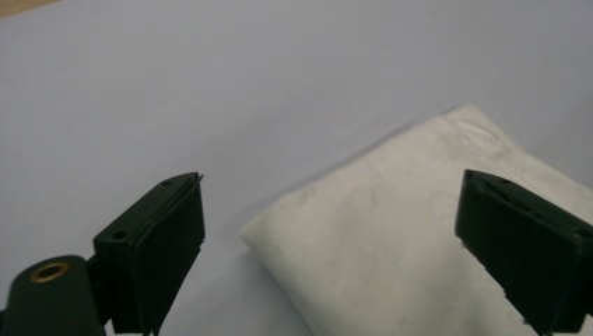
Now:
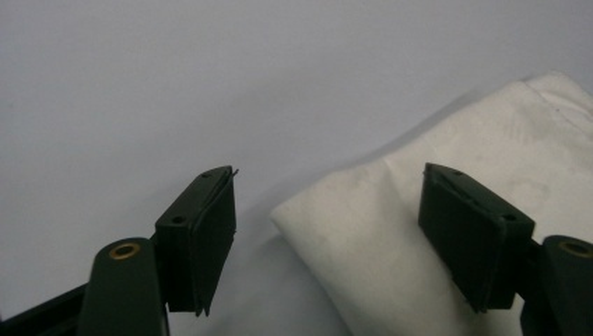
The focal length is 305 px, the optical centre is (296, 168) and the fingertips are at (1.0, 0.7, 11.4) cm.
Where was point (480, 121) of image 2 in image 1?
[410, 145]
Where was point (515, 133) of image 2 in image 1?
[437, 155]
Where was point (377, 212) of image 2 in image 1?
[324, 223]
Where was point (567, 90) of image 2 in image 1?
[477, 119]
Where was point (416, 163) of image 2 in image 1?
[360, 178]
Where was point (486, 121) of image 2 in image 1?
[414, 145]
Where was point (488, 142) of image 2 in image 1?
[416, 161]
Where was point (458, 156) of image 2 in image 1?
[393, 172]
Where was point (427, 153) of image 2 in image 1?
[370, 169]
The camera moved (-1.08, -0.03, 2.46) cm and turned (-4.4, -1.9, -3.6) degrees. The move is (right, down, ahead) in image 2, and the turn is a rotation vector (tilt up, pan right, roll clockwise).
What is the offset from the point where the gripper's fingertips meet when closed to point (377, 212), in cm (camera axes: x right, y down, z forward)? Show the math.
In image 1: (324, 223)
Lens distortion: small
Without the rotation = (324, 223) rotated by (4.4, 1.9, 3.6) degrees = (331, 201)
Shift in x = 331 - 377 = -46 px
Pixels from centre = 331 - 296 = 35 px
Depth = (focal length × move right - pixels from centre × move ahead) / shift = (305 × (-1.08) - 35 × 2.46) / (-46) = (-329.4 - 86.1) / (-46) = -415.5 / (-46) = 9.0 cm
Right of the camera = (x - centre x) × depth / focal length = (377 - 296) × 9.0 / 305 = 2.4 cm
Down from the camera = (y - centre y) × depth / focal length = (212 - 168) × 9.0 / 305 = 1.3 cm
Offset = (right, down, depth) - fingertips = (2.4, 1.3, 9.0) - (1.0, 0.7, 11.4) = (1.4, 0.6, -2.4) cm
Would the fingertips close on that exact spot? yes
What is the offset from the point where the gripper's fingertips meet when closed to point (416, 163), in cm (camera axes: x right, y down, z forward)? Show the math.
In image 1: (360, 178)
Lens distortion: small
Without the rotation = (360, 178) rotated by (4.4, 1.9, 3.6) degrees = (371, 159)
Shift in x = 371 - 416 = -45 px
Pixels from centre = 371 - 296 = 75 px
Depth = (focal length × move right - pixels from centre × move ahead) / shift = (305 × (-1.08) - 75 × 2.46) / (-45) = (-329.4 - 184.5) / (-45) = -513.9 / (-45) = 11.4 cm
Right of the camera = (x - centre x) × depth / focal length = (416 - 296) × 11.4 / 305 = 4.5 cm
Down from the camera = (y - centre y) × depth / focal length = (163 - 168) × 11.4 / 305 = -0.2 cm
Offset = (right, down, depth) - fingertips = (4.5, -0.2, 11.4) - (1.0, 0.7, 11.4) = (3.5, -0.9, 0.0) cm
Would the fingertips close on that exact spot? maybe
